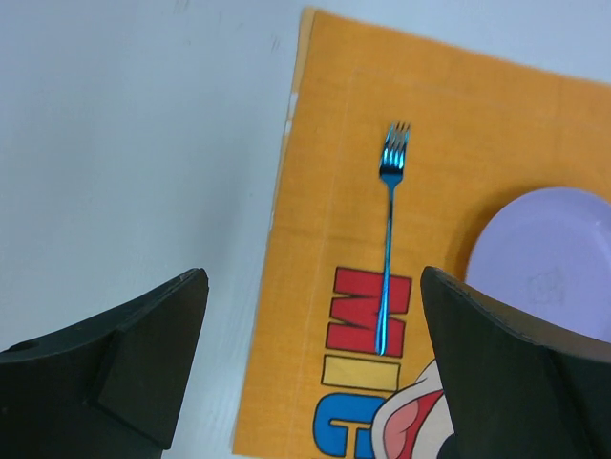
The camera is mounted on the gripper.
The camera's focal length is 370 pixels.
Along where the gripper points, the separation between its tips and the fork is 0.220 meters.
